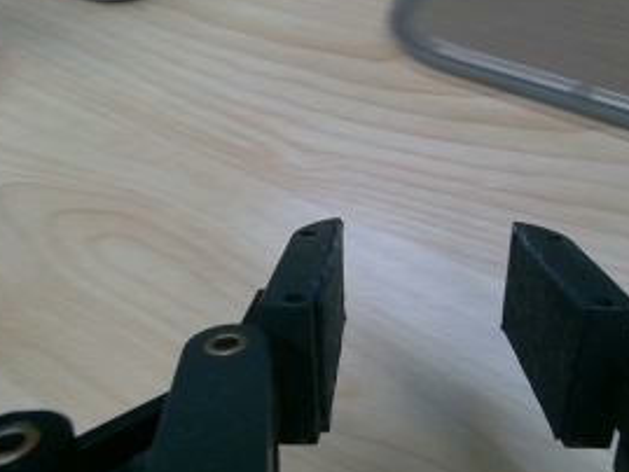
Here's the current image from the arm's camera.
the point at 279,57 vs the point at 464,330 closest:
point at 464,330
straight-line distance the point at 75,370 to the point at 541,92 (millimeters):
176
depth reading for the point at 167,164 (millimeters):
194
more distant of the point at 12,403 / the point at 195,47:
point at 195,47
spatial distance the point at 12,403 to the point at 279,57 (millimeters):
153
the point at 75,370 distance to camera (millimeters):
154
